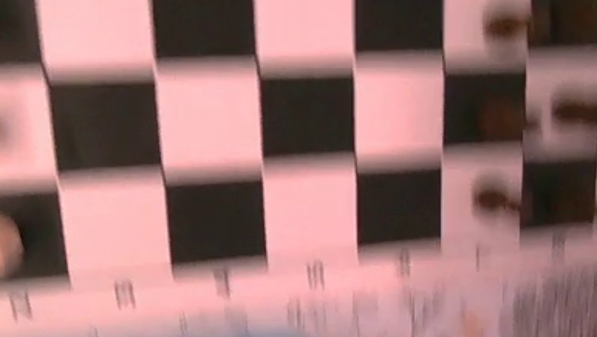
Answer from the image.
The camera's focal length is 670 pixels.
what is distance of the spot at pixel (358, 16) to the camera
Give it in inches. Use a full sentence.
From where the picture was taken, the spot at pixel (358, 16) is about 10.1 inches away.
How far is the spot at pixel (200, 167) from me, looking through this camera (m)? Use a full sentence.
In camera coordinates, the spot at pixel (200, 167) has a depth of 0.246 meters.
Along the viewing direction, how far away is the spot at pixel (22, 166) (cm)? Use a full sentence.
The spot at pixel (22, 166) sits 22.9 centimeters from the camera.
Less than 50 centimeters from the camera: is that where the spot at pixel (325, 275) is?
yep
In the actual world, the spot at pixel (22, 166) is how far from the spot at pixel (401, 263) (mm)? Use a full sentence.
The direct distance between the spot at pixel (22, 166) and the spot at pixel (401, 263) works out to 151 millimeters.
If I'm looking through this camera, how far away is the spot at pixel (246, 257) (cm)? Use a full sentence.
The spot at pixel (246, 257) appears at a camera distance of 25.5 centimeters.
